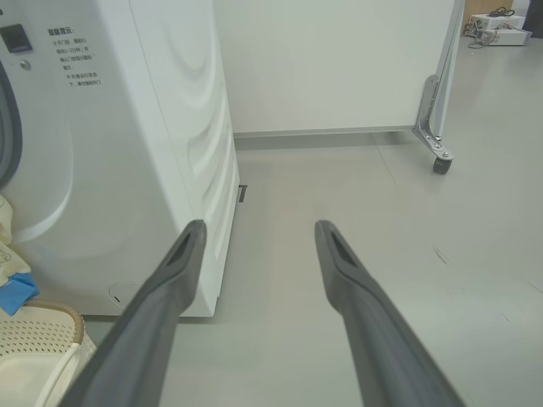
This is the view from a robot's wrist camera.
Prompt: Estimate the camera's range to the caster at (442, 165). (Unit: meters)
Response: around 0.837 m

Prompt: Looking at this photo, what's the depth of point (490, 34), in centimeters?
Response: around 307.6 cm

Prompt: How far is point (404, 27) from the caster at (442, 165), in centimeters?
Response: around 38.7 cm

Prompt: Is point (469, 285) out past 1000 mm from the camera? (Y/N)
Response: N

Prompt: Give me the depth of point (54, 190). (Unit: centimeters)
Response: around 30.4 cm

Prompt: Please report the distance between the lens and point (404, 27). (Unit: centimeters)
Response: around 79.4 cm

